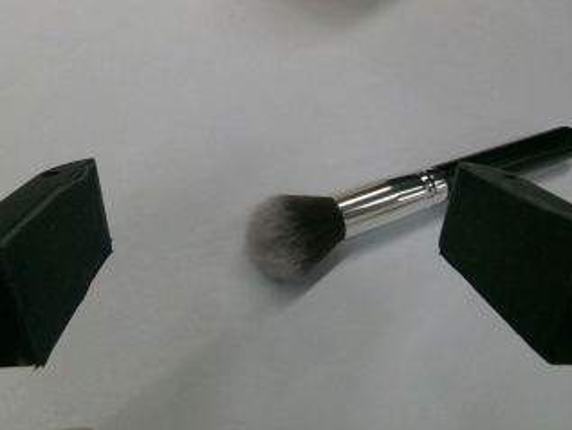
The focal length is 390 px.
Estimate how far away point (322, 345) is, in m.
0.148
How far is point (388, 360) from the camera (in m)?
0.144
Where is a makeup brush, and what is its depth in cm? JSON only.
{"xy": [302, 224], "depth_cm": 14.8}
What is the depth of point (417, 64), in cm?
23.1
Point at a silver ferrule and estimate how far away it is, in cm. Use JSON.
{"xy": [378, 203], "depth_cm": 16.3}
